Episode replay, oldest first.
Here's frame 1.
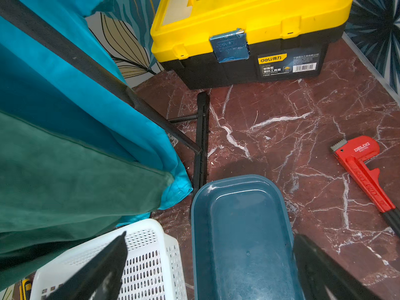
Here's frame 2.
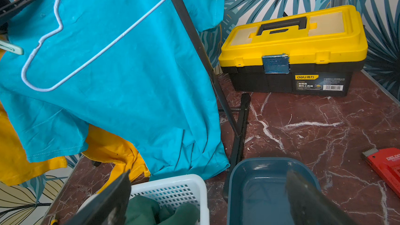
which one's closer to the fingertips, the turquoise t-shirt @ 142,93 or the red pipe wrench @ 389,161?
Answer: turquoise t-shirt
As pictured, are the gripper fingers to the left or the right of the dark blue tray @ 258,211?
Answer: left
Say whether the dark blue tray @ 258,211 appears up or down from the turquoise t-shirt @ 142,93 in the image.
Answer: down
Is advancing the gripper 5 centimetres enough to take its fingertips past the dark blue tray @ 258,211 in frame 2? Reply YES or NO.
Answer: NO
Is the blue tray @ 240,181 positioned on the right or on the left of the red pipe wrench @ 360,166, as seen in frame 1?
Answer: left
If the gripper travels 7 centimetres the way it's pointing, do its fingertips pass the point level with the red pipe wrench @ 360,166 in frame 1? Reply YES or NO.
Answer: NO
